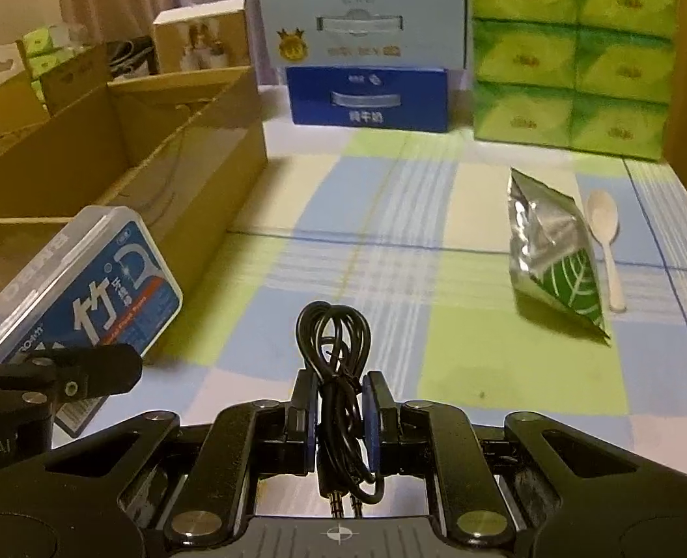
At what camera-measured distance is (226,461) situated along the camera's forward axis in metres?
0.07

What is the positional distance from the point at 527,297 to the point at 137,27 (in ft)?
5.57

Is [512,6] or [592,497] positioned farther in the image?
[512,6]

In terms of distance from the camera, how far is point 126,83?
53.2cm

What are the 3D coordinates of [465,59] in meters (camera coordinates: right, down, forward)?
(0.156, -0.277, 0.558)

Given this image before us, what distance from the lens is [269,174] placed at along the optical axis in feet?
1.87

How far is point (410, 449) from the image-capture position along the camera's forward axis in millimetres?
89

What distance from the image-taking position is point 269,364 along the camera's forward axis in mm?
341

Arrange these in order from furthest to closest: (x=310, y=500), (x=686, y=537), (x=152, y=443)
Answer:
(x=310, y=500) → (x=152, y=443) → (x=686, y=537)

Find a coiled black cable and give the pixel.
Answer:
(336,355)

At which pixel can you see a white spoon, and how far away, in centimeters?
(608, 234), 42.1 centimeters

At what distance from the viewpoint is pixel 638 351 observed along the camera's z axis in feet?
1.03

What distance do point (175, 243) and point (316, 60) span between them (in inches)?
14.69

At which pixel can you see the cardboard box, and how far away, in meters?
(8, 90), 0.956 meters

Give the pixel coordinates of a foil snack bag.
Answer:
(559, 251)

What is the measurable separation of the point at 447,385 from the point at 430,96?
42.6 cm

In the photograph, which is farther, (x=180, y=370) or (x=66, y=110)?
(x=66, y=110)

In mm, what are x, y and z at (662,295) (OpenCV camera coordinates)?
(277, 17, 355)

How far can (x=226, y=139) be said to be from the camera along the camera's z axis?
451 mm

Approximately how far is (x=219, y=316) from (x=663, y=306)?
37.3 centimetres

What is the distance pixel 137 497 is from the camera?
0.208 ft
